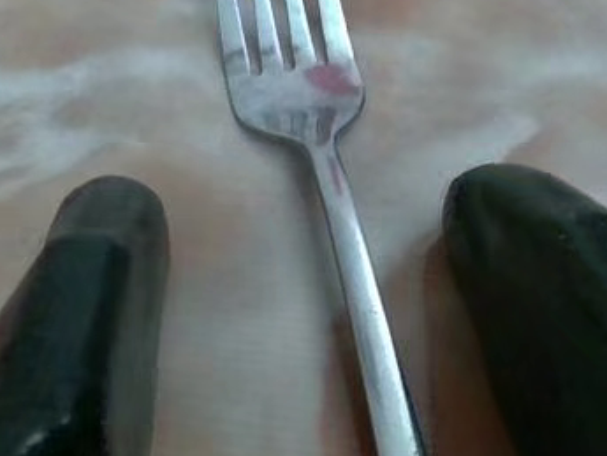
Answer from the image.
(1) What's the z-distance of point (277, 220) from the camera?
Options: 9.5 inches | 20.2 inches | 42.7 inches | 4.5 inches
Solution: 4.5 inches
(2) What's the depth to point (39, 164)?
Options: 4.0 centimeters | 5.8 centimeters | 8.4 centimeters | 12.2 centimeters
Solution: 12.2 centimeters
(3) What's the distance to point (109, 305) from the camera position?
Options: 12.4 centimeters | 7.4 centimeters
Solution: 7.4 centimeters
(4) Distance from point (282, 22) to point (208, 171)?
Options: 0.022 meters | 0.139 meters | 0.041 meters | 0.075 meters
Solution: 0.041 meters
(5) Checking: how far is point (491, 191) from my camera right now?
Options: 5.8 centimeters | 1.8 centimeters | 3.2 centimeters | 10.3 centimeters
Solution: 10.3 centimeters
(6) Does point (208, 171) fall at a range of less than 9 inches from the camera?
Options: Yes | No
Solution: Yes
